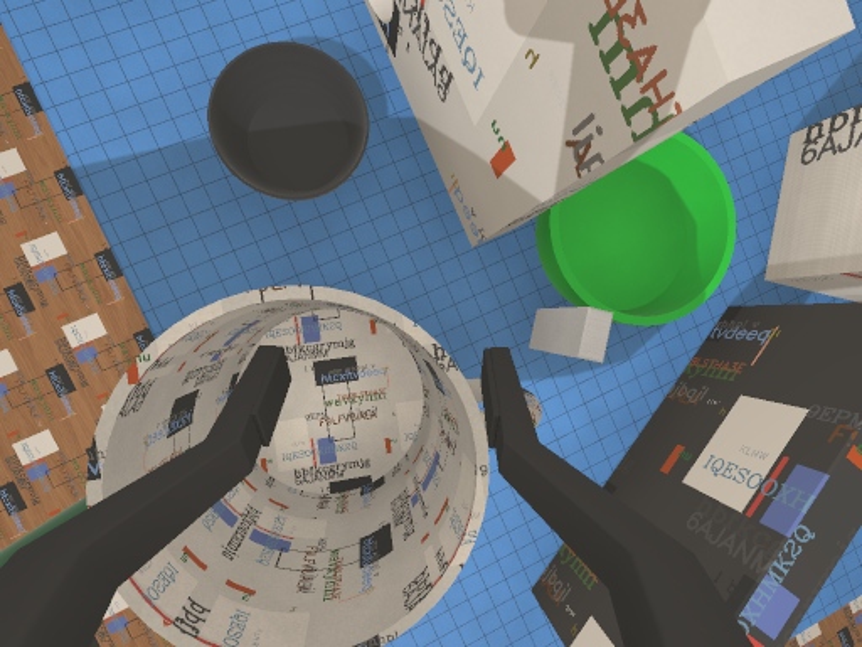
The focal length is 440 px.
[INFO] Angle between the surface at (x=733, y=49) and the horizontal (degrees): 0 deg
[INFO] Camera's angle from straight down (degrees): 9 deg
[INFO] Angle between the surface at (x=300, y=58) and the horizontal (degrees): 75 deg
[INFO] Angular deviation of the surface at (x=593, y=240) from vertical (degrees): 90 deg
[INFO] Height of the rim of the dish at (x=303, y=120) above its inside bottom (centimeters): 2 cm
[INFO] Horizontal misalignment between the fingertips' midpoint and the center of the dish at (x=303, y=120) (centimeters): 10 cm
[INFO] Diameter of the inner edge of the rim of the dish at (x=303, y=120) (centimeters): 6 cm
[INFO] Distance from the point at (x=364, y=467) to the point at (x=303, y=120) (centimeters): 16 cm
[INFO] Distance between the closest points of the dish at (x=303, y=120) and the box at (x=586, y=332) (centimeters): 10 cm
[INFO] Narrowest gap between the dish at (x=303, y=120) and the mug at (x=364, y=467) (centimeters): 4 cm
